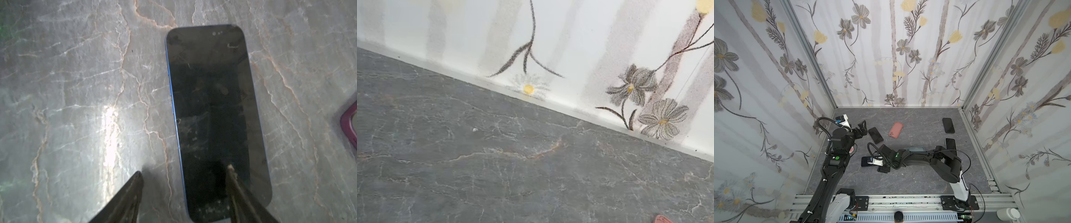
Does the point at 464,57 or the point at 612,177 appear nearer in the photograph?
the point at 612,177

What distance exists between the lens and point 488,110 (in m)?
0.54

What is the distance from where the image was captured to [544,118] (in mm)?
562

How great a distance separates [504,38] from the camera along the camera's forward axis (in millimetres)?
560

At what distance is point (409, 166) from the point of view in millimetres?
439

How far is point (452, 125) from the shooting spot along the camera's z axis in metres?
0.50

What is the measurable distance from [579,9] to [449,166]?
299 millimetres

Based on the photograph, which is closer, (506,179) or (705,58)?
(506,179)

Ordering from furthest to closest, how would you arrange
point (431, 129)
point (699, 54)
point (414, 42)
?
point (414, 42) → point (699, 54) → point (431, 129)

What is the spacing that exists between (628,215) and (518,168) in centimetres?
18.3

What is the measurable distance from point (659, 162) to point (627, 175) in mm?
92

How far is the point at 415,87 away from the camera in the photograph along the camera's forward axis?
1.755 feet

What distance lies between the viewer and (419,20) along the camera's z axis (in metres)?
0.56

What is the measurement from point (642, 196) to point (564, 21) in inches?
12.18

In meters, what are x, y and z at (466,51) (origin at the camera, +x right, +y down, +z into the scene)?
(-0.113, -0.102, 0.585)

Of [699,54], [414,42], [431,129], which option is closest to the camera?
[431,129]

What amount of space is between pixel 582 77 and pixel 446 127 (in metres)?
0.25

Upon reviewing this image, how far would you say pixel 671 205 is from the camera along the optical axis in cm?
49.6

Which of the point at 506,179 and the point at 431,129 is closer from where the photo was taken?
the point at 506,179

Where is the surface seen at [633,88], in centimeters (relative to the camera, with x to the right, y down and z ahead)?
(19.7, -4.3, 58.3)

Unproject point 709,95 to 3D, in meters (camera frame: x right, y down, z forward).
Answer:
(0.357, -0.030, 0.567)

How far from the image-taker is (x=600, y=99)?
0.61m

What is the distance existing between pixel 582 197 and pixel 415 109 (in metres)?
0.28
